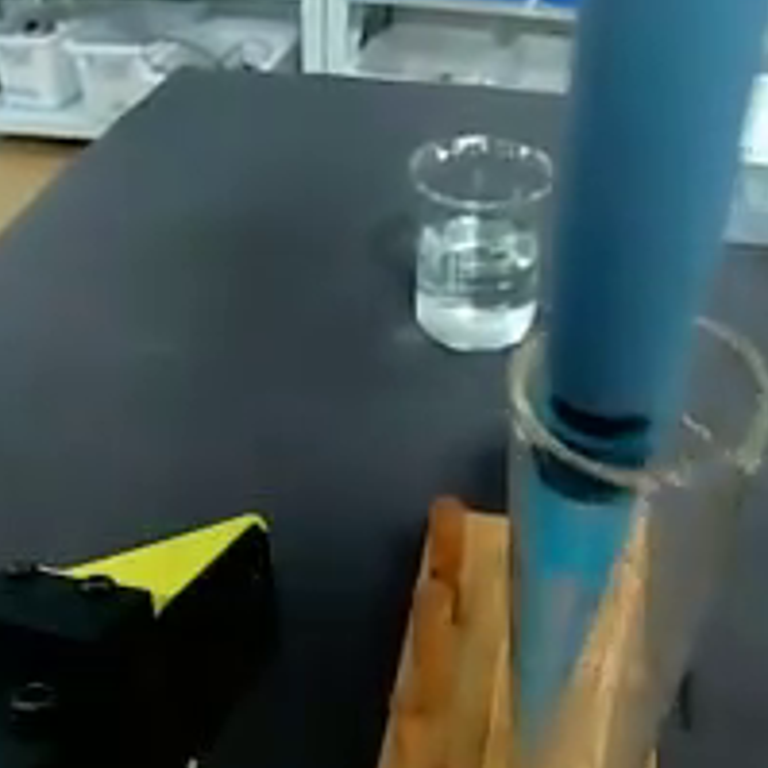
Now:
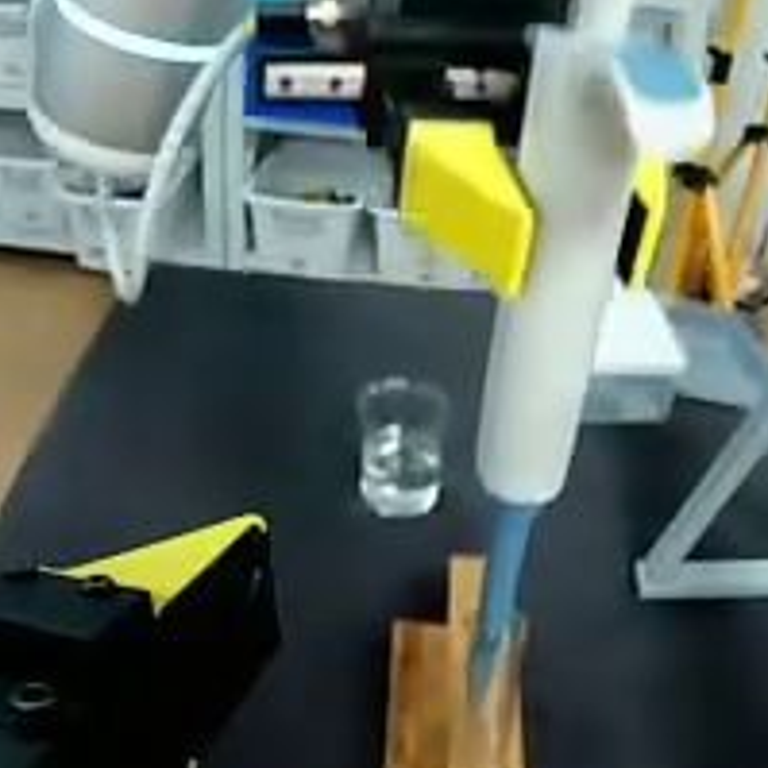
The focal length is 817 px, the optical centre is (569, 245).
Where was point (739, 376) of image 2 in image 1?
out of view
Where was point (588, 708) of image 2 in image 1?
[766, 678]
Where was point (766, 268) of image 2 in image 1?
out of view
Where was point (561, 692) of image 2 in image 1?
[720, 649]
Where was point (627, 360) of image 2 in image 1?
out of view
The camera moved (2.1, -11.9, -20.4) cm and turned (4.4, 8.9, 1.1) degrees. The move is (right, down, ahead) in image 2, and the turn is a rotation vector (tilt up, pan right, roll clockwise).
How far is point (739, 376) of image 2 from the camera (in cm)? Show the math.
Match in image 1: out of view, so can't triangulate
Depth by eye ~ 75.3 cm
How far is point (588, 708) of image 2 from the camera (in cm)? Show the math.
Match in image 1: (766, 678)
Lens distortion: too large to triangulate
Depth by eye ~ 44.6 cm
